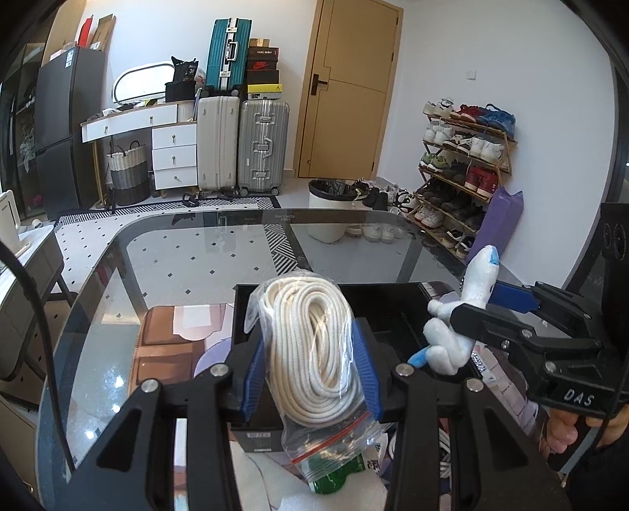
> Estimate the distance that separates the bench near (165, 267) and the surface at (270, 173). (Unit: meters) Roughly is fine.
1.5 m
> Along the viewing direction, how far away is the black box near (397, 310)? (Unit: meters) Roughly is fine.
0.2 m
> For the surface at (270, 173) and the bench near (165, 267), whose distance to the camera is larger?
the surface at (270, 173)
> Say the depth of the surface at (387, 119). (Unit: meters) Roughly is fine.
2.2 m
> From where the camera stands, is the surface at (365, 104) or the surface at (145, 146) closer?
the surface at (145, 146)
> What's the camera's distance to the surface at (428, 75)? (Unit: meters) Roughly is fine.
1.5 m
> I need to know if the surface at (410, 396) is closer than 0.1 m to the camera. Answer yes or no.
yes
